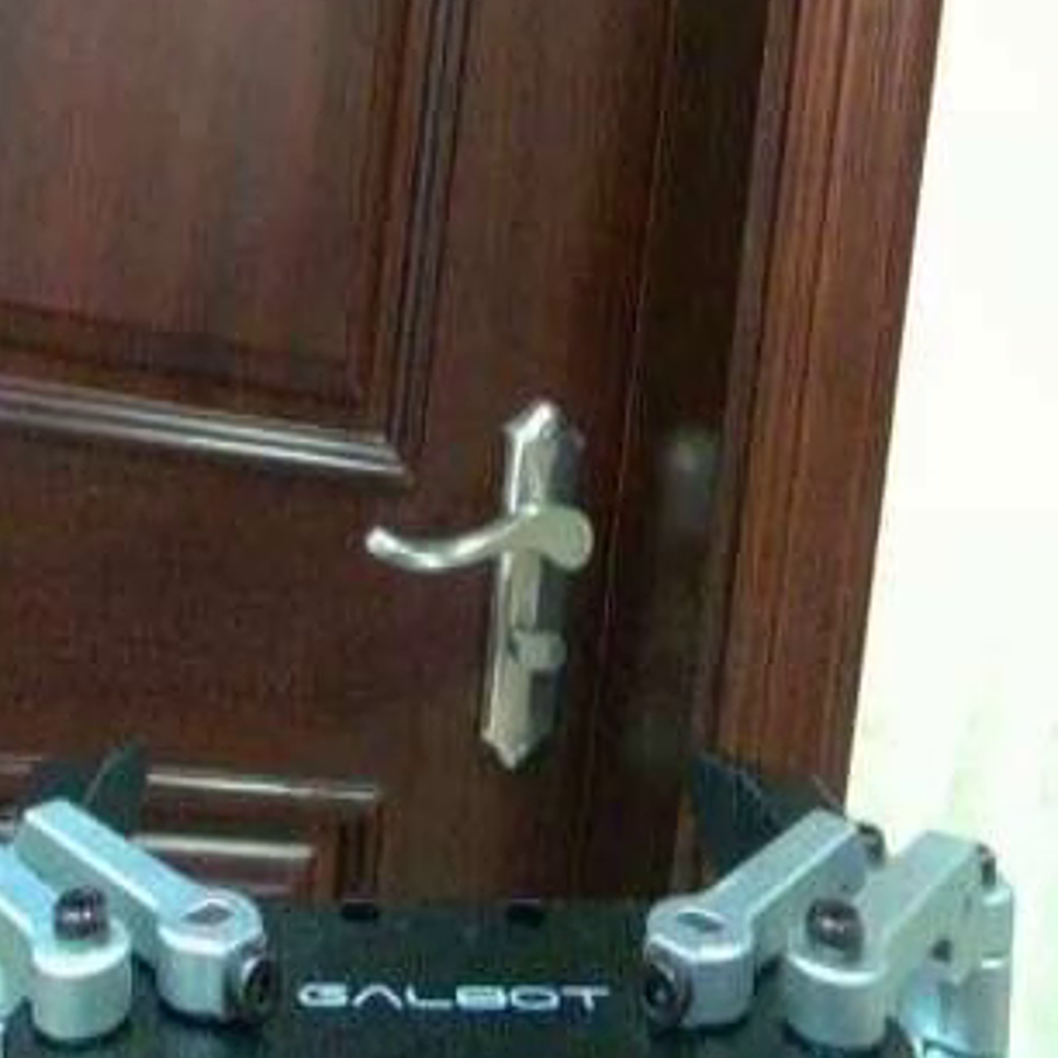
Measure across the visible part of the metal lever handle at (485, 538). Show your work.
True size ~ 11.4 cm
Edge pixels: (367, 542), (592, 536)
Size in the image = sqrt((592 - 367)**2 + (542 - 536)**2) = 225 px
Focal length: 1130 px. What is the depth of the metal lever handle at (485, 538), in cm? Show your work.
Distance from the camera = focal length * true size / size in the image = 1130 * 11.4 / 225 = 57.3 cm
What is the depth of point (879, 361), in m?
0.51
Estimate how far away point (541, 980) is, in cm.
13.2
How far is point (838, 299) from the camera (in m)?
0.51
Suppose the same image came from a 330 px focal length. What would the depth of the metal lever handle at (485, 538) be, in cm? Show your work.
Distance from the camera = focal length * true size / size in the image = 330 * 11.4 / 225 = 16.7 cm
